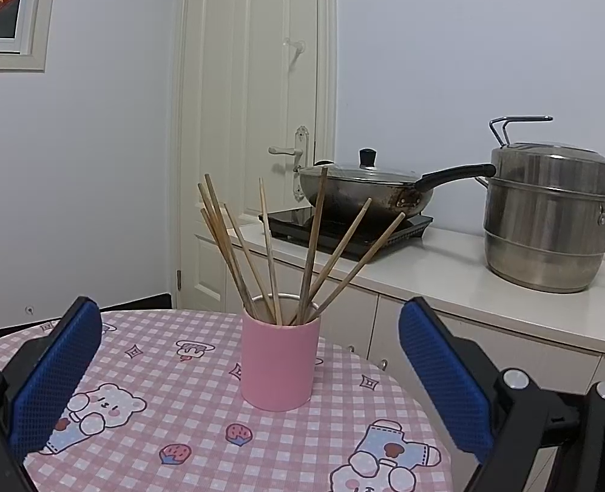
**Report the point-to-point distance between the cream door near (x=256, y=101) and the round table near (x=189, y=484). Reply in plain English.**
Measured point to point, the cream door near (x=256, y=101) and the round table near (x=189, y=484) are 1321 mm apart.

**Quick check: how far is the point at (x=350, y=187) from the point at (x=137, y=354)? Reply in plain English.**
Between the point at (x=350, y=187) and the point at (x=137, y=354), the distance is 490 mm.

**Say how far the point at (x=205, y=292) is from the steel steamer pot near (x=548, y=216). Reply in plain English.**
A string stretched from the point at (x=205, y=292) to the steel steamer pot near (x=548, y=216) would measure 1543 mm.

**Give the depth of the white counter near (x=521, y=295) relative to the camera. Reply in plain English.**
Along the camera's viewing axis, the white counter near (x=521, y=295) is 539 mm out.

**Which of the cream door near (x=256, y=101) and the steel steamer pot near (x=548, y=216) is at the greater distance from the camera? Reply in plain English.**
Of the cream door near (x=256, y=101) and the steel steamer pot near (x=548, y=216), the more distant from the viewpoint is the cream door.

**If you measured straight from the point at (x=290, y=164) to the white counter near (x=521, y=295) with a ruler, what would you get? Reply in plain English.**
distance from the point at (x=290, y=164) to the white counter near (x=521, y=295) is roughly 935 mm

